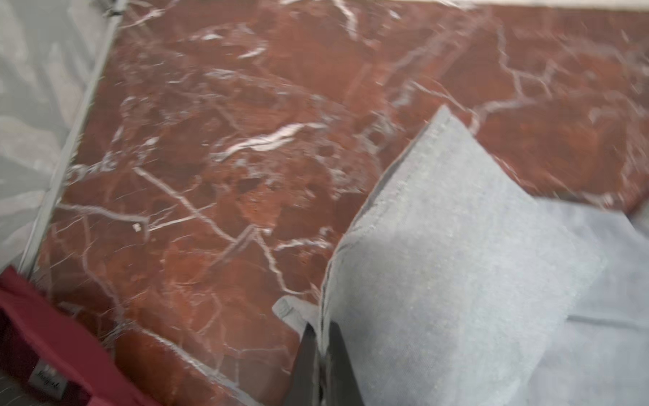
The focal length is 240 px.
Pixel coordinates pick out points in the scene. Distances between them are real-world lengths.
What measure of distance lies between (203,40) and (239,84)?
80 millimetres

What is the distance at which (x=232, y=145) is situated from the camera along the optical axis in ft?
0.880

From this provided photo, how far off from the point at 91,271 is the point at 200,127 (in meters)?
0.176

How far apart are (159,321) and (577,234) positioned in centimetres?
39.6

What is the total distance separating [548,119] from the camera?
0.253 meters

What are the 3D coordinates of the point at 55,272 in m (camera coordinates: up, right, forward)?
(-0.066, -0.274, 0.250)

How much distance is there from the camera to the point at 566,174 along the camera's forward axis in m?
0.240

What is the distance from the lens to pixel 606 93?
0.255m

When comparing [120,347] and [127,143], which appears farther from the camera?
[127,143]

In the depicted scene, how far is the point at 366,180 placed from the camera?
0.250 m

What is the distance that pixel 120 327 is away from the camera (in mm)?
235

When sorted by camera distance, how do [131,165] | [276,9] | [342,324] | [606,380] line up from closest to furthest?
[342,324], [606,380], [131,165], [276,9]

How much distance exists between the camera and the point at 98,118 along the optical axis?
286mm

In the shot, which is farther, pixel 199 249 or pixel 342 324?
pixel 199 249

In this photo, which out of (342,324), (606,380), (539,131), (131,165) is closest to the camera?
(342,324)

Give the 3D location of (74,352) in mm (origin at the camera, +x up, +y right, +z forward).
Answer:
(-111, -200, 197)

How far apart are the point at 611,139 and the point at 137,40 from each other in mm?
549

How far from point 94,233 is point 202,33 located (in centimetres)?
25.0

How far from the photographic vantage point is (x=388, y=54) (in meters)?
0.281

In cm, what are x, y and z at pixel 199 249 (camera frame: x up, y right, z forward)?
(-4.4, -12.6, 24.6)

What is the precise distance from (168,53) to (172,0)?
0.261 ft

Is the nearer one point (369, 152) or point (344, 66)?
point (369, 152)

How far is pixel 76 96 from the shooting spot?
34.5cm
